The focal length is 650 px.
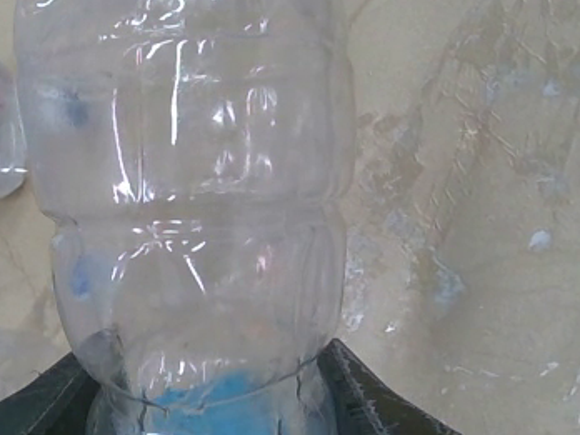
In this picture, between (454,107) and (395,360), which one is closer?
(395,360)

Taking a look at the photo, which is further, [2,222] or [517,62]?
[2,222]

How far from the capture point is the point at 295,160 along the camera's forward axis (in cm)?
9.2

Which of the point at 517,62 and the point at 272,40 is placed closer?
the point at 272,40

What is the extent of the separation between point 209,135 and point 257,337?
2.9 centimetres

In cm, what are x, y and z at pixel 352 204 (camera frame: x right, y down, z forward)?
(3.1, -0.6, 32.9)

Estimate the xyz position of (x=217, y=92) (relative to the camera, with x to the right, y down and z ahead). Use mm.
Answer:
(-10, -17, 87)

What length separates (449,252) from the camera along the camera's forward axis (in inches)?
12.10

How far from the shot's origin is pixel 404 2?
36.3 cm

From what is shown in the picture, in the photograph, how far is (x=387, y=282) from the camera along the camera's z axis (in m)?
0.311

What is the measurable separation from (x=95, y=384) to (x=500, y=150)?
0.252m

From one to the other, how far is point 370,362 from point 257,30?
23.3cm

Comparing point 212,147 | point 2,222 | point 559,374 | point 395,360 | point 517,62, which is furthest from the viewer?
point 2,222

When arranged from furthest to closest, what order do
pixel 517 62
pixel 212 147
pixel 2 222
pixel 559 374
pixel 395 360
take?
pixel 2 222 → pixel 517 62 → pixel 395 360 → pixel 559 374 → pixel 212 147

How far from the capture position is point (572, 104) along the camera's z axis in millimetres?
315

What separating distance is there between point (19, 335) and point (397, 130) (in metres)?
0.236

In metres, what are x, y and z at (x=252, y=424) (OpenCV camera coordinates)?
(-0.005, 0.029, 0.091)

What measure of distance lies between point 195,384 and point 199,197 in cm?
2.6

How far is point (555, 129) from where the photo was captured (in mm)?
314

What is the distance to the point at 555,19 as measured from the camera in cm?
33.3

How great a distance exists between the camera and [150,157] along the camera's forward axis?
8.6 centimetres

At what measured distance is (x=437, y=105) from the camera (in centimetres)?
33.5
